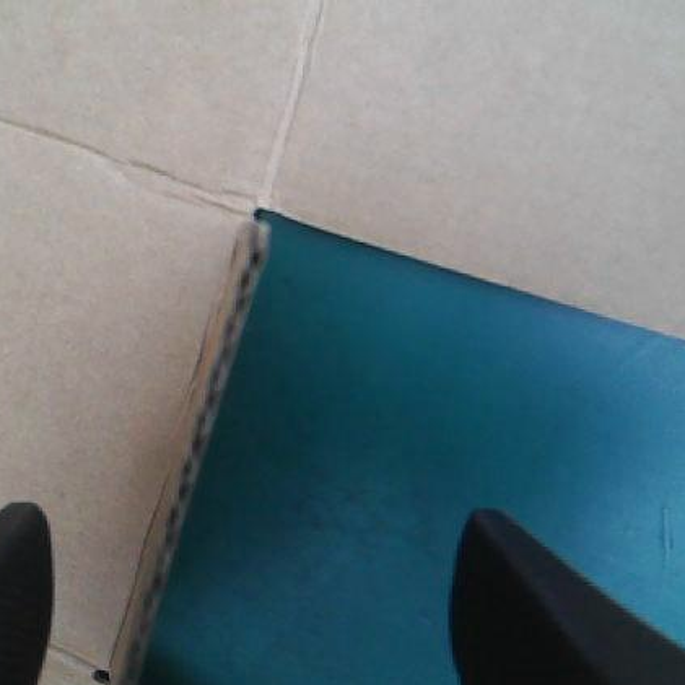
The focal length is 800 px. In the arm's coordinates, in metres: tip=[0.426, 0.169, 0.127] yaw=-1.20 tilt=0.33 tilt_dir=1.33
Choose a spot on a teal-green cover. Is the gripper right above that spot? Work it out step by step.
Teal-green cover: at (407, 422)
Going straight down, the gripper lands at: (303, 481)
Error right in the image ≈ 0.020 m
Error up in the image ≈ 0.015 m
Image right, in the arm's axes = (cos(yaw), sin(yaw)) = (cos(-1.20), sin(-1.20)) = (0.362, -0.932)
Image up, in the arm's axes = (-sin(yaw), cos(yaw)) = (0.932, 0.362)
Move = error right · image right + error up · image up = 0.020 · (0.362, -0.932) + 0.015 · (0.932, 0.362) = (0.021, -0.013) m
Target = tip + move = (0.426, 0.169) + (0.021, -0.013) = (0.447, 0.156) m
Length of the move = √(0.021² + (-0.013)²) = 0.025 m
Lined up (within 0.02 m)? 0.025 ≥ 0.02, so no
